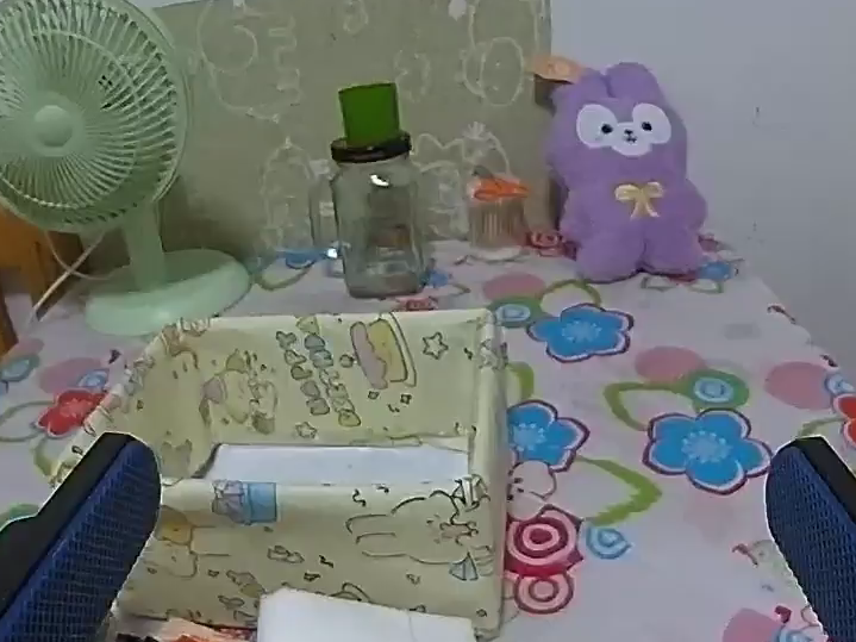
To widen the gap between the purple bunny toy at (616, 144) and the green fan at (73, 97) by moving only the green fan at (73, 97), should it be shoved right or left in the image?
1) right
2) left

2

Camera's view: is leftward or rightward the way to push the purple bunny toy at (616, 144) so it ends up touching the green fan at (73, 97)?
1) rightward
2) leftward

2

